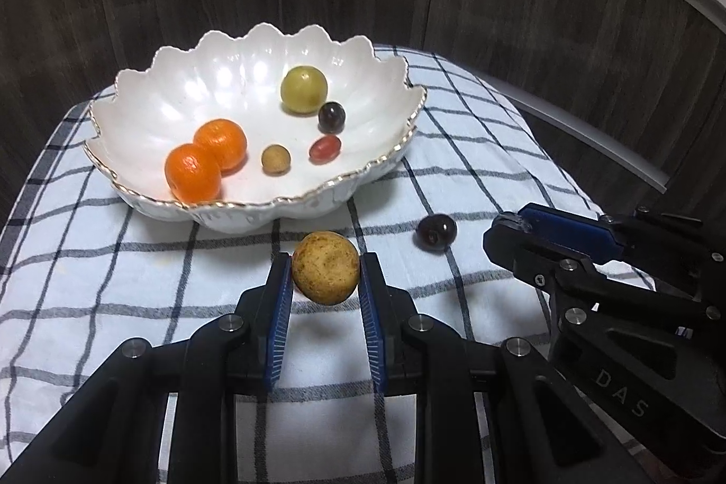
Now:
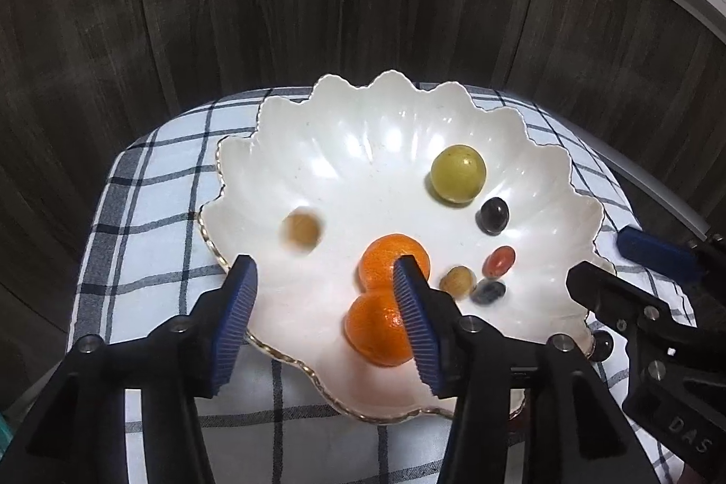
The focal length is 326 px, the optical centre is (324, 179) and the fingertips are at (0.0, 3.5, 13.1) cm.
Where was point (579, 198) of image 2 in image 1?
[406, 91]
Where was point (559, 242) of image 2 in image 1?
[385, 131]
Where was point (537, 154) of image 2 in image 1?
[379, 68]
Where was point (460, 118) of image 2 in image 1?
[317, 51]
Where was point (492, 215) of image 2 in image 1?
[326, 116]
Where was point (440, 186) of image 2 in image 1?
[284, 98]
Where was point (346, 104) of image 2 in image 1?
[225, 51]
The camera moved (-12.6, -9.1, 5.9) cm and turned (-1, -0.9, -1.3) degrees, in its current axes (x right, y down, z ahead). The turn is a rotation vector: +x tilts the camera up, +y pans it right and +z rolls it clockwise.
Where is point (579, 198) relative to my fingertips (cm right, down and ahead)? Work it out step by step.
Same point in image 1: (406, 91)
Lens distortion: too large to triangulate
Depth by eye ≈ 19.9 cm
Right of the camera ≈ 20.1 cm
Down from the camera ≈ 1.5 cm
From the fingertips = (right, down, depth) - fingertips = (20.1, 1.5, 19.9) - (0.0, 3.5, 13.1) = (20.1, -2.0, 6.8) cm
Is that point where the fingertips would close? no
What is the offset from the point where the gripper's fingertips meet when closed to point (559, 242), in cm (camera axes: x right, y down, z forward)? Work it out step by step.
Same point in image 1: (385, 131)
Lens distortion: too large to triangulate
Depth by eye ≈ 20.2 cm
Right of the camera ≈ 18.2 cm
Down from the camera ≈ 4.8 cm
From the fingertips = (right, down, depth) - fingertips = (18.2, 4.8, 20.2) - (0.0, 3.5, 13.1) = (18.2, 1.3, 7.1) cm
Is that point where the fingertips would close? no
